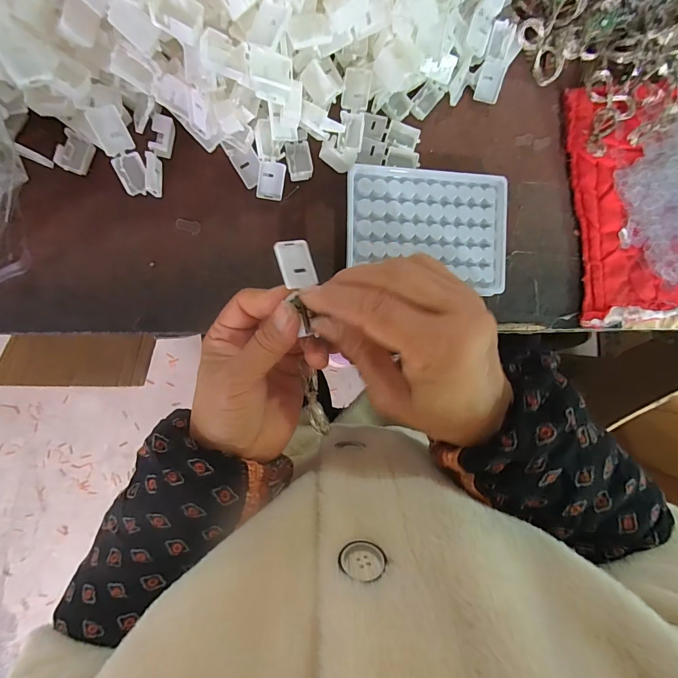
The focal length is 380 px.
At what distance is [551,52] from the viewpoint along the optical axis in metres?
0.326

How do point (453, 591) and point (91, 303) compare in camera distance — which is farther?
point (91, 303)

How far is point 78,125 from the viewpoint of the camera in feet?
0.887

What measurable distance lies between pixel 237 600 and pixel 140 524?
0.090 m

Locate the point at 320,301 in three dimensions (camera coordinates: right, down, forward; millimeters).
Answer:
(-10, -20, 203)

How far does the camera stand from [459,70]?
0.309 meters

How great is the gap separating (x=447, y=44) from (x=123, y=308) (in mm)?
322

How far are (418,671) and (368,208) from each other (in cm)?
27.4

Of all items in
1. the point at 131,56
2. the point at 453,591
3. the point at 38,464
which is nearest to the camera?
the point at 453,591

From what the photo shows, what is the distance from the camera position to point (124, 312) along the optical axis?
0.928ft

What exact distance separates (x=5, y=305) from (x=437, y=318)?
0.989ft

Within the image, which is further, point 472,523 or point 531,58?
point 531,58

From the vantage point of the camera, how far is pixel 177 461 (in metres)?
0.224

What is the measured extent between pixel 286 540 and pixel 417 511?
0.076 m

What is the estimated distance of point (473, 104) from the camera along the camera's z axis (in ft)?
1.069

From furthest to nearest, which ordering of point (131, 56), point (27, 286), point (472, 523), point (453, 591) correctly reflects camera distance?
point (27, 286) → point (131, 56) → point (472, 523) → point (453, 591)

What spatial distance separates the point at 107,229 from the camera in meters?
0.279

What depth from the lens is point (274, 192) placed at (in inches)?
11.68

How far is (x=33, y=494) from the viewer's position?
3.109 ft

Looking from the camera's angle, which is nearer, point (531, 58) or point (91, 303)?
point (91, 303)

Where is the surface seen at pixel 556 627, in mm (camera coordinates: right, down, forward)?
(97, 129, 170)

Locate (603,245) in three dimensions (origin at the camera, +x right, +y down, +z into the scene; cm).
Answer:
(23.9, -8.4, 34.4)

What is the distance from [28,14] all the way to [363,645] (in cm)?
36.6
